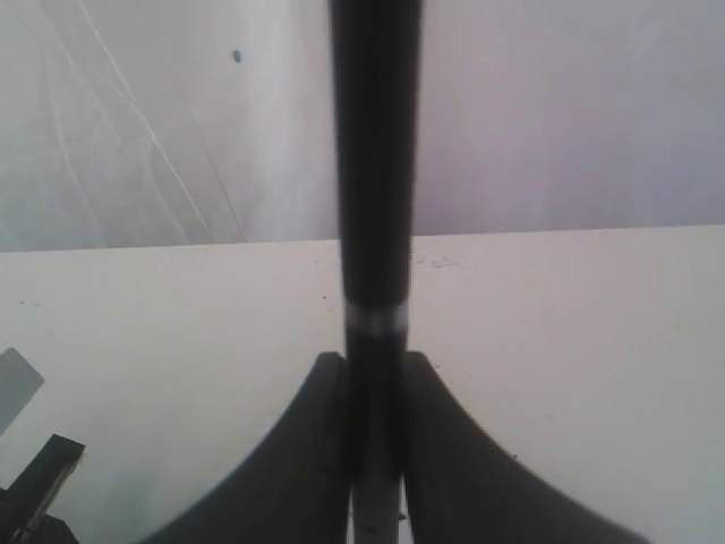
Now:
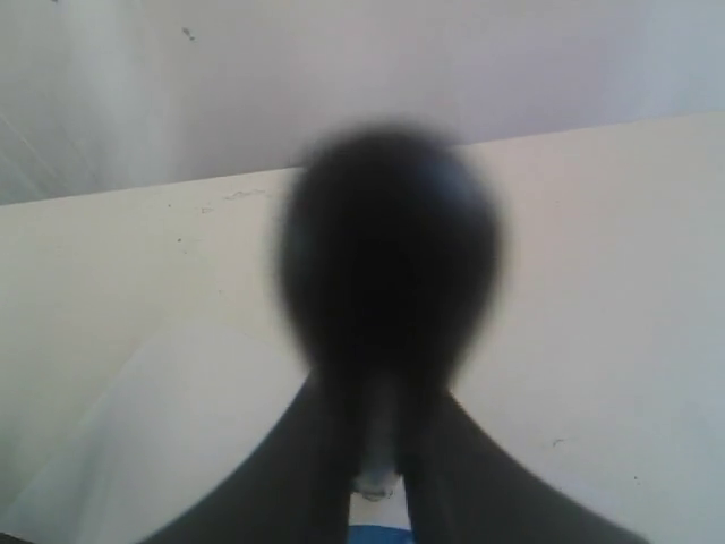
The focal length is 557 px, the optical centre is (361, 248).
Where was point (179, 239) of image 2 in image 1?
[323, 296]
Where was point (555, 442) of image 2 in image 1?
out of view
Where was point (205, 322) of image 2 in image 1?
hidden
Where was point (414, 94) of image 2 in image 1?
[578, 174]
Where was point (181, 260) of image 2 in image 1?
[325, 317]
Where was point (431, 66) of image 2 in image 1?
[602, 146]
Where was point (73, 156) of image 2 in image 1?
[224, 208]
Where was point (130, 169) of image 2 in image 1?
[274, 225]
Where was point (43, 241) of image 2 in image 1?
[193, 284]
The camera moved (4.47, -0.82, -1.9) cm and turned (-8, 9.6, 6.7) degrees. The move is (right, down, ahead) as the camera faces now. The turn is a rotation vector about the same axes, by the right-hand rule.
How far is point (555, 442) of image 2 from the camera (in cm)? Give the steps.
In image 1: out of view, so can't triangulate
Depth ≈ 28.9 cm
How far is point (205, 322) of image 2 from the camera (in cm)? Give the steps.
In image 1: hidden, so can't triangulate
Depth ≈ 39.3 cm
